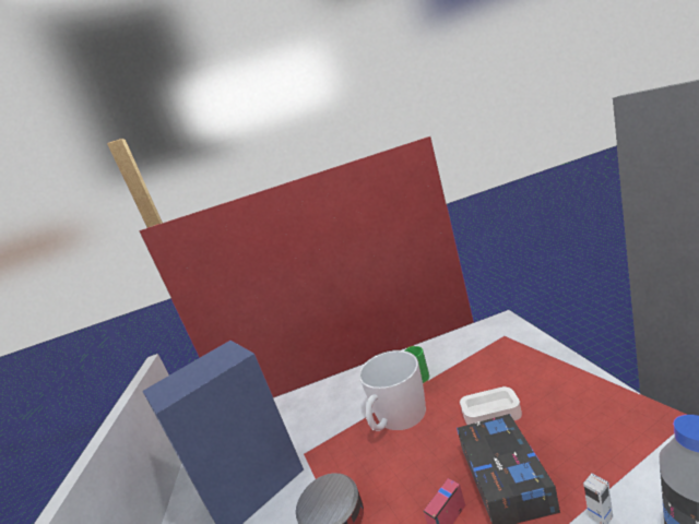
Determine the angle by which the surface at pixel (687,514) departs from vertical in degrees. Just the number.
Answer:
0
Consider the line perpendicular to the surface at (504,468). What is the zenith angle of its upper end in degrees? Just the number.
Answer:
0
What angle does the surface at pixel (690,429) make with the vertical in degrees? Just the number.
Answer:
90
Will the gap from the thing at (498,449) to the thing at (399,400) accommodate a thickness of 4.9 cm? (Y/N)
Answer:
Y.
